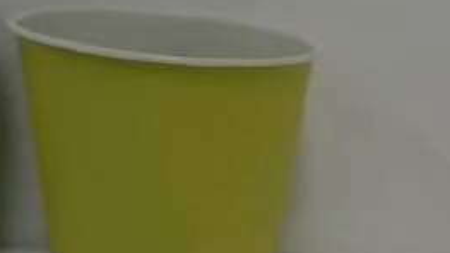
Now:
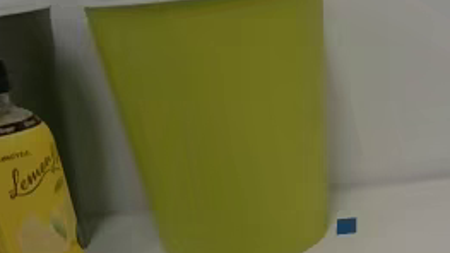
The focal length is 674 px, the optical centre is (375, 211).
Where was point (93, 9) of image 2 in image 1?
[31, 41]
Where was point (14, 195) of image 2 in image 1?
out of view
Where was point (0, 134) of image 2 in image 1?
out of view
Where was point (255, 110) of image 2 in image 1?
[209, 197]
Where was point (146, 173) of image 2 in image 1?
[58, 235]
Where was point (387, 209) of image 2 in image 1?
out of view
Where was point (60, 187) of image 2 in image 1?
out of view
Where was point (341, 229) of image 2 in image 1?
out of view
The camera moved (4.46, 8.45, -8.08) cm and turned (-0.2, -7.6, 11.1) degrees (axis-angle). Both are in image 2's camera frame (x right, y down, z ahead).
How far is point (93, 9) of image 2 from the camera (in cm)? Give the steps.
Match in image 1: (31, 41)
Lens distortion: too large to triangulate
Depth by eye ≈ 49.7 cm
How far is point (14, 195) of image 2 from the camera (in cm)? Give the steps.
Match in image 1: out of view, so can't triangulate
Depth by eye ≈ 42.0 cm
